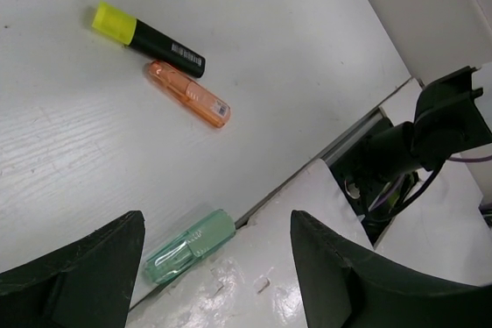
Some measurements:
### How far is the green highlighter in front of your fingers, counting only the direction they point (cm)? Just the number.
4.5

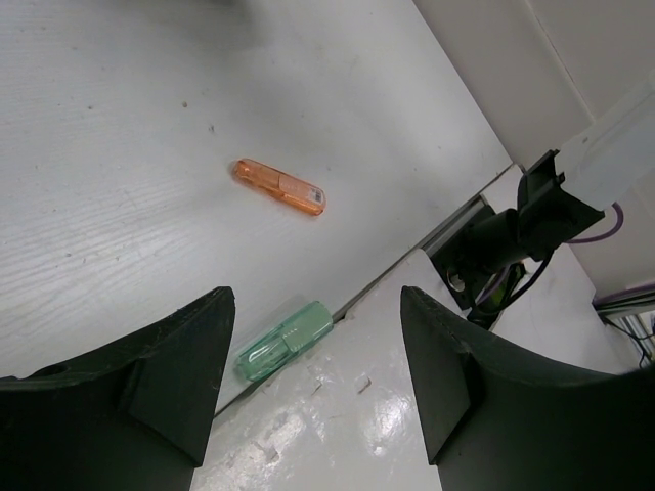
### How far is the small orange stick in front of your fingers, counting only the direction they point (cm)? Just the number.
17.0

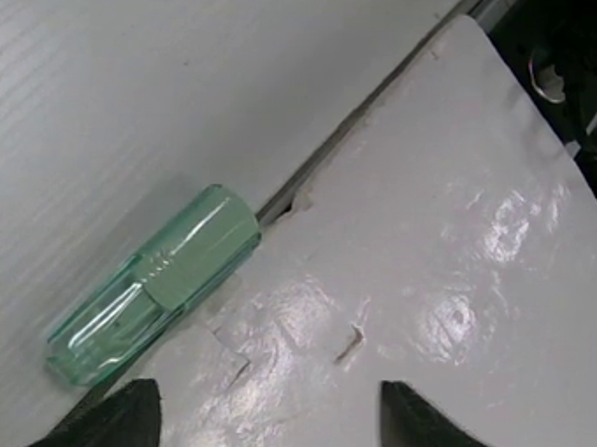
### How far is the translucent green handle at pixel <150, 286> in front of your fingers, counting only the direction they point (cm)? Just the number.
6.3

